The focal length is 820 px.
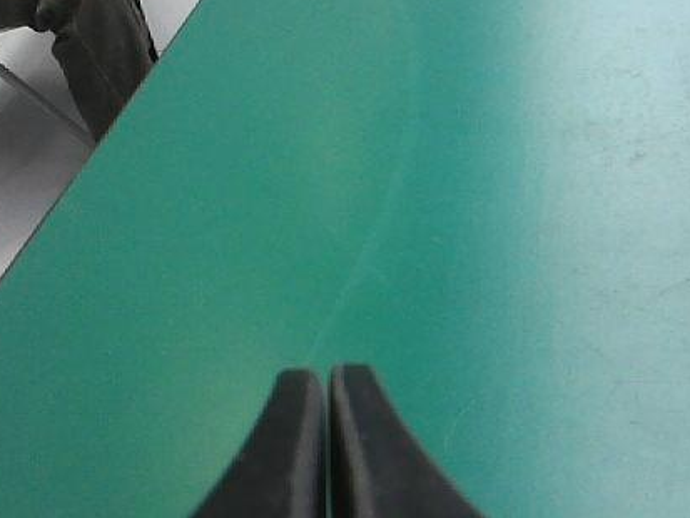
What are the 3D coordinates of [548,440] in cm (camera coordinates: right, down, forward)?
(7.8, 7.0, 32.7)

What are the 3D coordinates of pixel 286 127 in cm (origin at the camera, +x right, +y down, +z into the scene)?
(-3.6, -8.2, 50.9)

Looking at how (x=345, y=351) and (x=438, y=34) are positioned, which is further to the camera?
(x=438, y=34)

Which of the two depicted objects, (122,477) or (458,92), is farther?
(458,92)

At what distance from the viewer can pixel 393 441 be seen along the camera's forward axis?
9.5 cm

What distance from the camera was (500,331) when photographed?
36.9cm

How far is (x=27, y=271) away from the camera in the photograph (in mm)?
442

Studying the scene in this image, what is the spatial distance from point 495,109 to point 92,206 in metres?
0.245

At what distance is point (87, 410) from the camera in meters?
0.367

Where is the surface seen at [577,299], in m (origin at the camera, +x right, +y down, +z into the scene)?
(0.104, 0.018, 0.377)

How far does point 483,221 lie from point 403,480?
1.131ft

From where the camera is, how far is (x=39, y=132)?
6.915 ft

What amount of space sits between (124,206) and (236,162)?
7.0cm

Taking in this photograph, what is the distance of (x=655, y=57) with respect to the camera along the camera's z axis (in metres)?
0.513

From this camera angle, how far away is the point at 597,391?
0.340 m

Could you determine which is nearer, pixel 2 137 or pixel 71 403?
pixel 71 403

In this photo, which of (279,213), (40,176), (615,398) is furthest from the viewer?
(40,176)

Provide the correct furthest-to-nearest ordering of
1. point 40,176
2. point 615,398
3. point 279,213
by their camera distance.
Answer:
point 40,176 → point 279,213 → point 615,398

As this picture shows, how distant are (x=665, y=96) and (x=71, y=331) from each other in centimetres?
35.3

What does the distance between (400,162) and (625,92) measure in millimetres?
141

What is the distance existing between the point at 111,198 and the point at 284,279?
0.136 m

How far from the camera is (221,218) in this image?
452mm

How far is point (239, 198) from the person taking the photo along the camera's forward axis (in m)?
0.463
